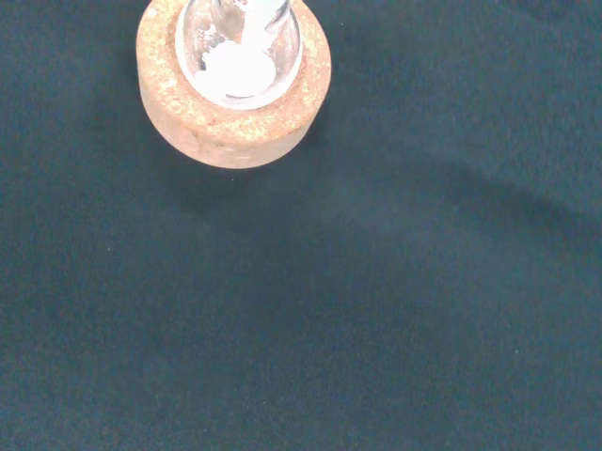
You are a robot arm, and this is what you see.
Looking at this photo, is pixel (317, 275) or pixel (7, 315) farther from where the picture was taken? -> pixel (317, 275)
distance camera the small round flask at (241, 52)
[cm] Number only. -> 21.6
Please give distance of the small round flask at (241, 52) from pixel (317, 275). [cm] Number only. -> 9.6
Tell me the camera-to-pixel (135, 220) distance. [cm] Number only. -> 23.3
